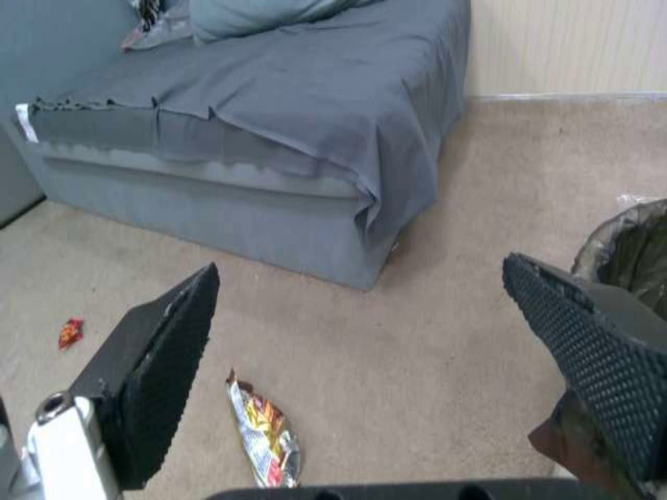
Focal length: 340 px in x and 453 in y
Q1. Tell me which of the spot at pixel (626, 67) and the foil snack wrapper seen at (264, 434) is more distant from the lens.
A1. The spot at pixel (626, 67).

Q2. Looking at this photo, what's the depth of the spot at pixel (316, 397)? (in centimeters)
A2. 56.5 centimetres.

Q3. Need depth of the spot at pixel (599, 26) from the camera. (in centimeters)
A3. 95.6 centimetres.

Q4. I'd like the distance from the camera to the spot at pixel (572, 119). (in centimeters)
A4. 97.6 centimetres.

